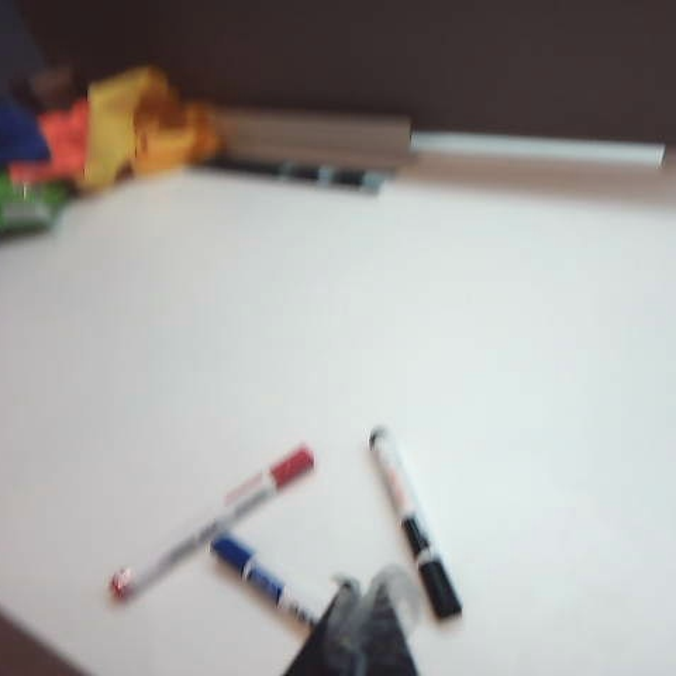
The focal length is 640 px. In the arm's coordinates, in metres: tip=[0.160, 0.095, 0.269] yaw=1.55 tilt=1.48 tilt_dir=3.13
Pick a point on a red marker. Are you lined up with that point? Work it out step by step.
Red marker: pixel (214, 523)
Going straight down, the gripper lands: below the picture
Offset right in the picture: about -0.165 m
Offset up in the picture: about 0.200 m
Picture right, in the arm's axes = (cos(yaw), sin(yaw)) = (cos(1.55), sin(1.55)) = (0.021, 1.000)
Picture up, in the arm's axes = (-sin(yaw), cos(yaw)) = (-1.000, 0.021)
Move = offset right * picture right + offset up * picture up = -0.165 * (0.021, 1.000) + 0.200 * (-1.000, 0.021) = (-0.203, -0.161) m
Target = tip + move = (0.160, 0.095) + (-0.203, -0.161) = (-0.043, -0.066) m
Distance to move = sqrt((-0.203)^2 + (-0.161)^2) = 0.259 m
Lined up (within 0.02 m)? 0.259 >= 0.02, so no
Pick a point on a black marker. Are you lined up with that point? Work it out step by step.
Black marker: pixel (414, 523)
Going straight down, the gripper lands: below the picture
Offset right in the picture: about -0.035 m
Offset up in the picture: about 0.187 m
Picture right, in the arm's axes = (cos(yaw), sin(yaw)) = (cos(1.55), sin(1.55)) = (0.021, 1.000)
Picture up, in the arm's axes = (-sin(yaw), cos(yaw)) = (-1.000, 0.021)
Move = offset right * picture right + offset up * picture up = -0.035 * (0.021, 1.000) + 0.187 * (-1.000, 0.021) = (-0.188, -0.031) m
Target = tip + move = (0.160, 0.095) + (-0.188, -0.031) = (-0.028, 0.064) m
Distance to move = sqrt((-0.188)^2 + (-0.031)^2) = 0.191 m
Lined up (within 0.02 m)? 0.191 >= 0.02, so no
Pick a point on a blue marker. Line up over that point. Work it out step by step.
Blue marker: pixel (257, 572)
Going straight down, the gripper lands: below the picture
Offset right in the picture: about -0.126 m
Offset up in the picture: about 0.160 m
Picture right, in the arm's axes = (cos(yaw), sin(yaw)) = (cos(1.55), sin(1.55)) = (0.021, 1.000)
Picture up, in the arm's axes = (-sin(yaw), cos(yaw)) = (-1.000, 0.021)
Move = offset right * picture right + offset up * picture up = -0.126 * (0.021, 1.000) + 0.160 * (-1.000, 0.021) = (-0.163, -0.123) m
Target = tip + move = (0.160, 0.095) + (-0.163, -0.123) = (-0.003, -0.028) m
Distance to move = sqrt((-0.163)^2 + (-0.123)^2) = 0.204 m
Lined up to begin with (within 0.02 m)? 0.204 >= 0.02, so no
